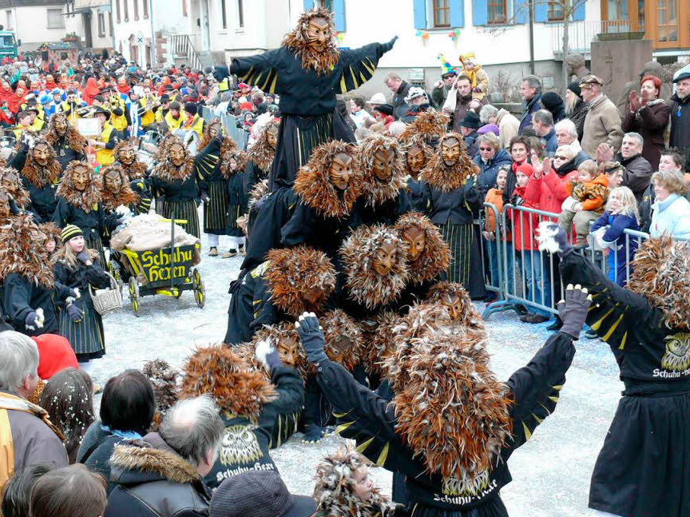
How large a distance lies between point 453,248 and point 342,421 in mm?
6531

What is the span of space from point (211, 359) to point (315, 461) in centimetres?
298

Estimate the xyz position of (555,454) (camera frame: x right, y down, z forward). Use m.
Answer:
(1.50, 1.40, 7.43)

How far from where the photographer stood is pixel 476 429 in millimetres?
4201

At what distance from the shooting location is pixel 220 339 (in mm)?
10994

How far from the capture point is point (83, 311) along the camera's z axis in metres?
9.48

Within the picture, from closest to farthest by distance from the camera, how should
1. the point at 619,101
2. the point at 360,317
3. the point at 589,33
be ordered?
the point at 360,317, the point at 619,101, the point at 589,33

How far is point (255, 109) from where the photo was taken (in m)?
21.9

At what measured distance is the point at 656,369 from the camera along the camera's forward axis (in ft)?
18.3

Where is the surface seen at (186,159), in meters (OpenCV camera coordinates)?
(-2.10, -1.31, 13.92)

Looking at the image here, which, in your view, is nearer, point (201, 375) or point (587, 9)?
point (201, 375)

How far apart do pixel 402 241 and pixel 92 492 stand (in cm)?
263

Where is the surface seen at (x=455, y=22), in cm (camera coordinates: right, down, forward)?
(316, -673, 2988)

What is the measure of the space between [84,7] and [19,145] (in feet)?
197

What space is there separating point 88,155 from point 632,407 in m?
13.7

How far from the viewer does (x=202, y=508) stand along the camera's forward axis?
152 inches

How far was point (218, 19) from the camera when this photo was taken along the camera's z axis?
44.9 meters

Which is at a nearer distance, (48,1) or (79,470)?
(79,470)

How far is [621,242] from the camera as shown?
939 cm

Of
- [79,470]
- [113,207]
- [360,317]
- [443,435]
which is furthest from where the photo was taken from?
[113,207]

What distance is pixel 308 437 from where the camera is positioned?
8.03 metres

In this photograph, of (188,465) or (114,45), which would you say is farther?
(114,45)

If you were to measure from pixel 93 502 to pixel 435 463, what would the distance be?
1.41 m
